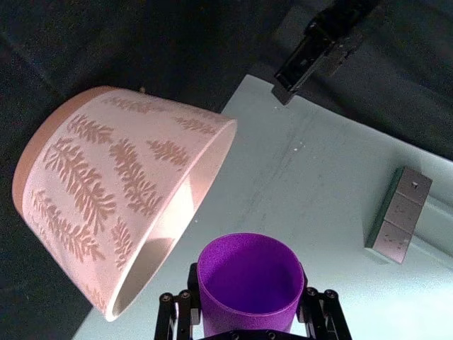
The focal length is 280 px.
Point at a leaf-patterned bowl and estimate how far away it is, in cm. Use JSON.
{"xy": [107, 177], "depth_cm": 12.0}
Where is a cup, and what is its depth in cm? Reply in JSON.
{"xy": [249, 283], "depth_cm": 16.4}
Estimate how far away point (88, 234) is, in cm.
11.9
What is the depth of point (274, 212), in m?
0.77
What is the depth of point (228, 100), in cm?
50.4
